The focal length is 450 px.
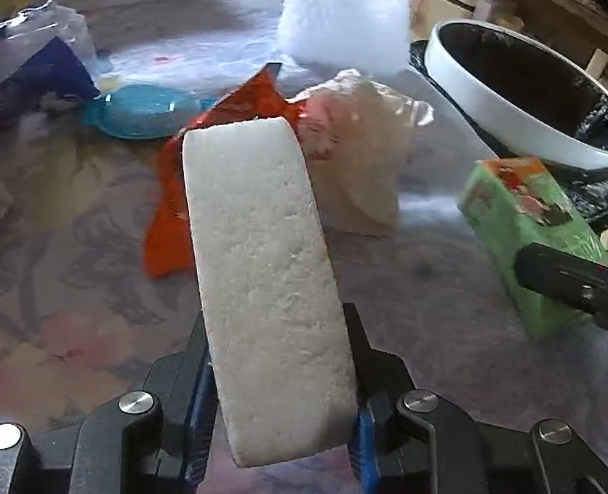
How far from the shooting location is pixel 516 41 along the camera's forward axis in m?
0.39

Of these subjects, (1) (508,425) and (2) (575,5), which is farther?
(2) (575,5)

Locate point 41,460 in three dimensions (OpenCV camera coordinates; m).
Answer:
(-0.046, 0.039, 0.064)

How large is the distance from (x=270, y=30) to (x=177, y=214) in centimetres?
20.3

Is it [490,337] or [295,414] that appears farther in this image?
[490,337]

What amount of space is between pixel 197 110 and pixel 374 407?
0.612 feet

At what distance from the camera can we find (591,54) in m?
1.12

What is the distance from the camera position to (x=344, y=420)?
0.08m

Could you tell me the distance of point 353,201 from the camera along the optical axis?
0.667ft

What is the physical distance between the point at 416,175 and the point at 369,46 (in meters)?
0.09

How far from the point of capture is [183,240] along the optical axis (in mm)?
181

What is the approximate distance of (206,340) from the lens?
0.10 meters

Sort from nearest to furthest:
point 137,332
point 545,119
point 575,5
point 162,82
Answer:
1. point 137,332
2. point 162,82
3. point 545,119
4. point 575,5

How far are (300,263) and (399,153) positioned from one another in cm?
11.9

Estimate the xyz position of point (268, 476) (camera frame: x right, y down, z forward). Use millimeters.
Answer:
(-11, 79, 141)

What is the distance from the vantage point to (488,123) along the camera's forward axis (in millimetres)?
278

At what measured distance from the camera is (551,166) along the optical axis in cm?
27.1
